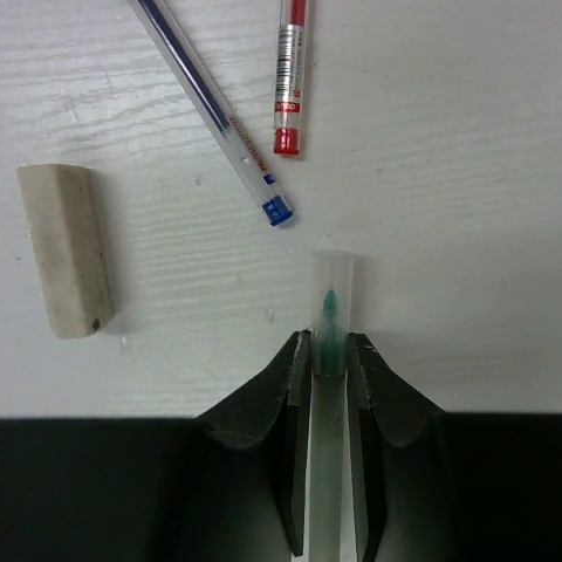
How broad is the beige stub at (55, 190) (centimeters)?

I'd say 2.0 cm.

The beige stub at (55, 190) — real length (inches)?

About 2.1 in, I think.

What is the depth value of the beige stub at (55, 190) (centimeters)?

Roughly 13.6 cm from the viewpoint.

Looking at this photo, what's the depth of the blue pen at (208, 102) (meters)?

Its depth is about 0.144 m.

